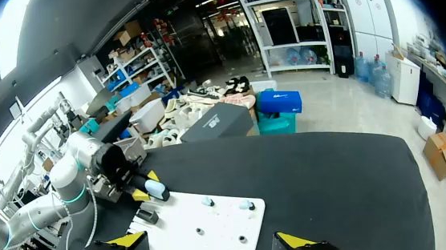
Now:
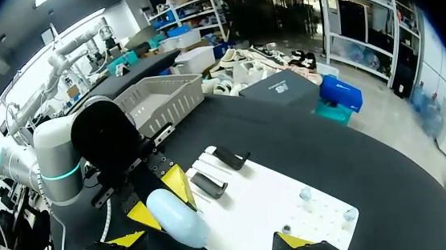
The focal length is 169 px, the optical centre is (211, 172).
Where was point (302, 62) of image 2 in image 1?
[236, 89]
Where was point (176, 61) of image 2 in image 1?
[131, 121]
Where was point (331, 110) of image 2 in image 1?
[274, 121]
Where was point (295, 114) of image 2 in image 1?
[209, 144]
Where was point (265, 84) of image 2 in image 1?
[200, 124]
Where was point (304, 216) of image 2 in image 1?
[213, 219]
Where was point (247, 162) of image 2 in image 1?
[171, 193]
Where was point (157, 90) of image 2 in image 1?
hidden
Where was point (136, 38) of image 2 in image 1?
[95, 103]
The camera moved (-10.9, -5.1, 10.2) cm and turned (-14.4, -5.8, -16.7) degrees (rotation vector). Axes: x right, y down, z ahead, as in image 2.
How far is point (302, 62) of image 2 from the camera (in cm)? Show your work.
Match in image 1: (236, 89)
Lens distortion: too large to triangulate
Estimated depth: about 83.3 cm
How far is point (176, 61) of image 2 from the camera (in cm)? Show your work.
Match in image 1: (131, 121)
Lens distortion: too large to triangulate
Estimated depth: about 140.9 cm
